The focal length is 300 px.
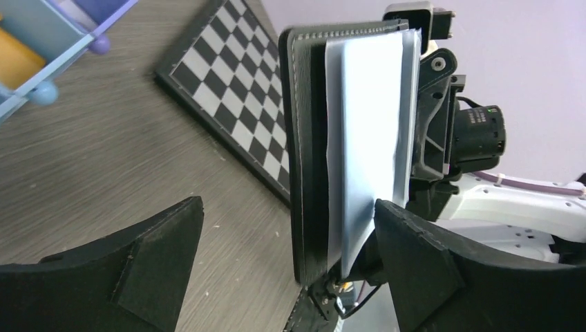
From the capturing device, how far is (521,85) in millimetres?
596

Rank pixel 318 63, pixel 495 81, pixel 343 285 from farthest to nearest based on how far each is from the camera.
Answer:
pixel 495 81, pixel 343 285, pixel 318 63

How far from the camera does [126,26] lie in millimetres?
339

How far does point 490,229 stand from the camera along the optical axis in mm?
437

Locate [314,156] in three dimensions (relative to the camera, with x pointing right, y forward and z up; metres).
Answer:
(0.007, 0.106, 0.004)

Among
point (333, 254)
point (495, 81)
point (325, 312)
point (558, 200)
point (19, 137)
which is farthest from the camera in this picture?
point (495, 81)

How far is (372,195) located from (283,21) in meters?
0.661

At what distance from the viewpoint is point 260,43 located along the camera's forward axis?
561 mm

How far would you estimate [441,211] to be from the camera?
0.370m

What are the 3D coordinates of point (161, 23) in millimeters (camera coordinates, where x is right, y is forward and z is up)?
(-173, 388, 187)

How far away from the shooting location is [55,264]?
0.218ft

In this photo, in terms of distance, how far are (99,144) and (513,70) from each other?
717 millimetres

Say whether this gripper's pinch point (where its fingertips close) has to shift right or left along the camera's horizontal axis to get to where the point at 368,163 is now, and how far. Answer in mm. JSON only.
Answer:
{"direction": "right", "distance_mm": 35}

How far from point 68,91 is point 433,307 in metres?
0.321

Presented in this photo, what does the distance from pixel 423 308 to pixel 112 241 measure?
0.324 ft

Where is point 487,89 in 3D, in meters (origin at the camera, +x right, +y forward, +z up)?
(0.406, 0.617, 0.161)

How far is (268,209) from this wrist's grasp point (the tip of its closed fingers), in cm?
31.7

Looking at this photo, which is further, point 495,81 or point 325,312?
point 495,81

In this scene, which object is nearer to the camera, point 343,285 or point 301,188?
point 301,188

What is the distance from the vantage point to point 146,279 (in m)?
0.091

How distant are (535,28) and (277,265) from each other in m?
0.636

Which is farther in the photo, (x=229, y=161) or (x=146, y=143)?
(x=229, y=161)

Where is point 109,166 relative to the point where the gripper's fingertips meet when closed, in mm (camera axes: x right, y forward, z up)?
(-168, 127, 19)

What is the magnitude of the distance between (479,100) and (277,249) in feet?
1.739

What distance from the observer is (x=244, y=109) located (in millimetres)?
451

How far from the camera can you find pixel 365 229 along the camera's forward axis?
0.456ft

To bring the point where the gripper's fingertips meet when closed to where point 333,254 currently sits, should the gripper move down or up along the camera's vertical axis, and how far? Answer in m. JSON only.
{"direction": "down", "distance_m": 0.020}
